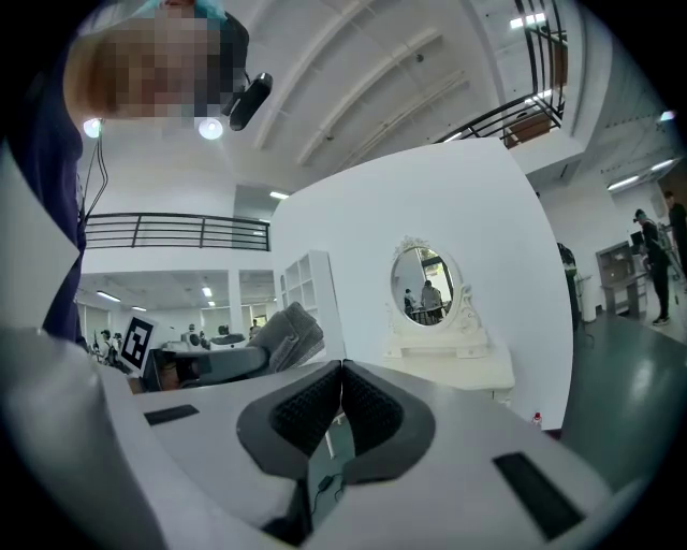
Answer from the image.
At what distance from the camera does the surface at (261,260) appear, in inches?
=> 133.8 in.
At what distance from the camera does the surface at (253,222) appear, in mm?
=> 3627 mm.
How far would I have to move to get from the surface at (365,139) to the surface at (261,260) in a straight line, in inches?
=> 184.7 in.
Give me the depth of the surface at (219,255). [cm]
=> 287.7 cm.
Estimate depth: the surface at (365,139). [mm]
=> 4072 mm.
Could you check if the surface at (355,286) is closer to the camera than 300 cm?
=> Yes.
